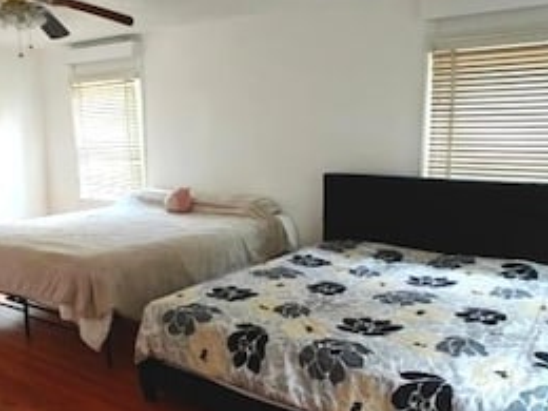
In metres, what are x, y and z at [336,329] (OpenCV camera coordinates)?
(0.26, 0.54, 2.39)

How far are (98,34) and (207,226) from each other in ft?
8.11

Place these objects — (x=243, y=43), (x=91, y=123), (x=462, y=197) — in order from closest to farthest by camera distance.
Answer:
(x=462, y=197)
(x=243, y=43)
(x=91, y=123)

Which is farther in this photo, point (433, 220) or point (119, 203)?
point (119, 203)

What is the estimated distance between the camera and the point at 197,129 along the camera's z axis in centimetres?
514

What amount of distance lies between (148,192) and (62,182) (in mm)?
1769

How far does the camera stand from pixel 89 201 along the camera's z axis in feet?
20.2

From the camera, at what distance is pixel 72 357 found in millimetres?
3396

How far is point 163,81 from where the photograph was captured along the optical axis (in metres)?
5.29

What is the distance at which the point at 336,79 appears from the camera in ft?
14.1

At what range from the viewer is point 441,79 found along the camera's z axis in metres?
3.82

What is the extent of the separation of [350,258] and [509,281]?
37.0 inches

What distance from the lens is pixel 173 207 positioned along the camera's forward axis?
4.85 m

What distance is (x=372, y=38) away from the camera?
408 centimetres

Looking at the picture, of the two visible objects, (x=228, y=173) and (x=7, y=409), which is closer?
(x=7, y=409)

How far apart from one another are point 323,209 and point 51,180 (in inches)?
147

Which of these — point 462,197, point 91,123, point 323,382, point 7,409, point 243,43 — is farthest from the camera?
point 91,123

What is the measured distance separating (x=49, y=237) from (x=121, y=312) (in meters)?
1.03

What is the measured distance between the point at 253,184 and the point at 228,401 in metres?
2.58

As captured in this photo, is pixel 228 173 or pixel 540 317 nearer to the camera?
pixel 540 317

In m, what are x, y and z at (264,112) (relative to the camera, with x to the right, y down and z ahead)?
(-0.09, -0.77, 4.70)

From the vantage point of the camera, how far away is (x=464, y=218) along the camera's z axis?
3.63 m

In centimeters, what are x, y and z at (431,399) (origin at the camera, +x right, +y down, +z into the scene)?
(55, 69, 197)
